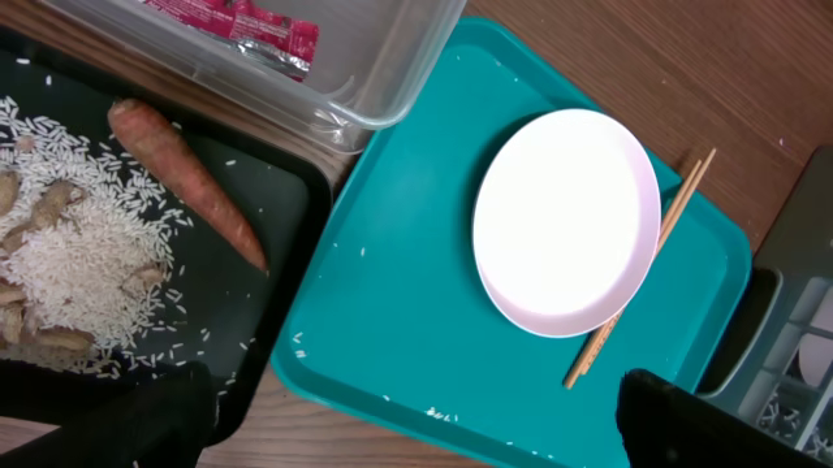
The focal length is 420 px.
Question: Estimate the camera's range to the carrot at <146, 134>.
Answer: That's 23 cm.

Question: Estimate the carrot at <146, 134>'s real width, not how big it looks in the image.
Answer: Looks like 2 cm.

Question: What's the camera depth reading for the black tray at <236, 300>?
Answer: Approximately 28 cm.

